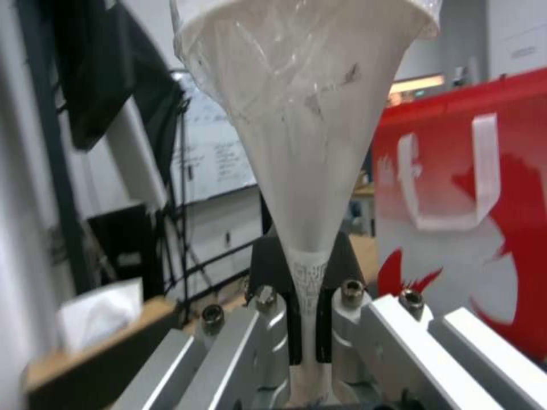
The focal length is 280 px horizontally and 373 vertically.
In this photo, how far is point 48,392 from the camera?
0.395m

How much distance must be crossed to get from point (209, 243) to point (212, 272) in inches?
9.23

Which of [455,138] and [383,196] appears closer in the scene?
[455,138]

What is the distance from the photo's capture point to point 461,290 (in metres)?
0.428

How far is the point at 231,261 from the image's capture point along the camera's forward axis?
3044 millimetres

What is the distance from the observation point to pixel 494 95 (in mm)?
347

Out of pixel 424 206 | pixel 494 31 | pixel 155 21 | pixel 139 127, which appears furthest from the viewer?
pixel 494 31

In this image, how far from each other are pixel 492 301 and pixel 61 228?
0.820 meters

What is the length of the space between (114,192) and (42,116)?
1.926 m

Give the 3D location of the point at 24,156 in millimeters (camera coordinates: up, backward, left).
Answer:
(88, -620, 564)

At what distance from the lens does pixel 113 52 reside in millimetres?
702

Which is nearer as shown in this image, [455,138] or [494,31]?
[455,138]

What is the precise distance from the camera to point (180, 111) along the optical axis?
132.1 cm

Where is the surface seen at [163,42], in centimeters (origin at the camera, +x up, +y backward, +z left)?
(108.1, -240.3, 95.3)

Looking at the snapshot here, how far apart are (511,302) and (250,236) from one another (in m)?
2.853

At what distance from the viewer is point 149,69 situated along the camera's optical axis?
1164mm

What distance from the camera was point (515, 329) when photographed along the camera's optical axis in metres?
0.383

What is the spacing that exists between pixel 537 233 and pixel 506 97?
0.137 metres

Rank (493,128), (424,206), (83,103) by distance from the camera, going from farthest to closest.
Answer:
(83,103) > (424,206) > (493,128)

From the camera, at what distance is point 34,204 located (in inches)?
25.43

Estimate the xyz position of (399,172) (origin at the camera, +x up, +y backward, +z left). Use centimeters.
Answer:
(4.6, -47.5, -21.8)

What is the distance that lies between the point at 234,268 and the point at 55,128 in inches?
100.87
